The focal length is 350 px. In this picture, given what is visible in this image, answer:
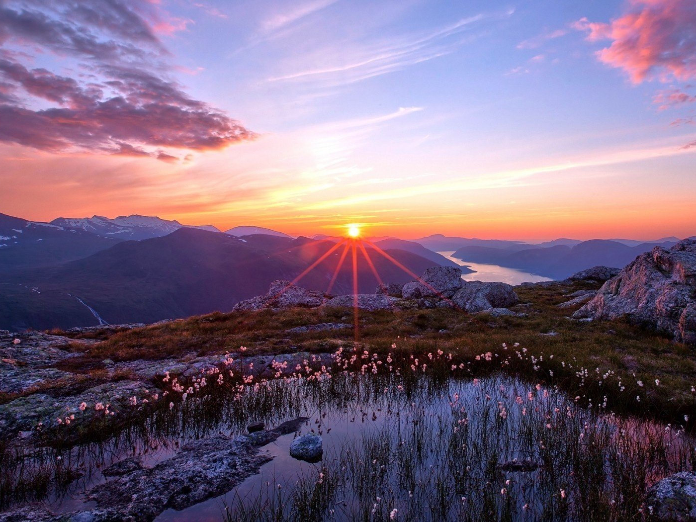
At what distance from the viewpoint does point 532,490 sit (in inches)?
293

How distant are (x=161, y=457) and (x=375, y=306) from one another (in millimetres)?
24944

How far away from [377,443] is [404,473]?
1.28m

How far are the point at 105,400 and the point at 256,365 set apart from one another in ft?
20.2

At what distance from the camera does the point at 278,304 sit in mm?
35950

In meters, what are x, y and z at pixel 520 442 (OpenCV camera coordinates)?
(4.73, 5.01, 9.62)

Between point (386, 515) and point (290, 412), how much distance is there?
19.6 feet

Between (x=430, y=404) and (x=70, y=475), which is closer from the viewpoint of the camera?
(x=70, y=475)

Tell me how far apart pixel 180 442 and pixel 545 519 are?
9.24 meters

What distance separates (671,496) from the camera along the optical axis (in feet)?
21.0

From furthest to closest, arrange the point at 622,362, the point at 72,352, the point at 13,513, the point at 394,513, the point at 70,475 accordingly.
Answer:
the point at 72,352
the point at 622,362
the point at 70,475
the point at 13,513
the point at 394,513

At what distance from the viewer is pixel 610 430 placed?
964 centimetres

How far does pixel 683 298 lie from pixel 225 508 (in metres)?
23.0

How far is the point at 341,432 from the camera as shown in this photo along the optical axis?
10.5 m

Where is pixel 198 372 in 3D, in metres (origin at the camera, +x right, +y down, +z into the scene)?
(-6.29, 4.76, 15.11)

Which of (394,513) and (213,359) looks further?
(213,359)

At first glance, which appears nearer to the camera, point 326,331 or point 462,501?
point 462,501

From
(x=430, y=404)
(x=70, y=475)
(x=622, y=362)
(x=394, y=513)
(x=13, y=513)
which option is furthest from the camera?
(x=622, y=362)

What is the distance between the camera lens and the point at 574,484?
7.52 metres

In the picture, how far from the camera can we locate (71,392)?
12808mm

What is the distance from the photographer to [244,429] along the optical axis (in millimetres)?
11092

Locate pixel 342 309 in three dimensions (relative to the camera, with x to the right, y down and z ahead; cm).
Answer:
(-46, 430, 3053)

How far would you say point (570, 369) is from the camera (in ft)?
46.2
